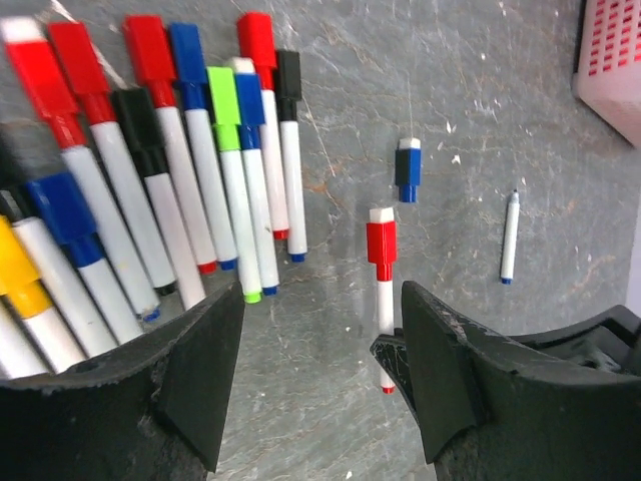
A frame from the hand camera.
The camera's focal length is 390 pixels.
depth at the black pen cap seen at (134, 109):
6 inches
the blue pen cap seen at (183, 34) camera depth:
6 inches
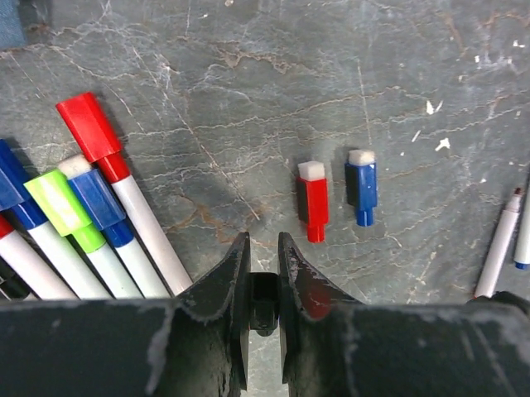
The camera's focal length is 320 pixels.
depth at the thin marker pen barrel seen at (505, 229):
9 inches
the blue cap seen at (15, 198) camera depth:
4 inches
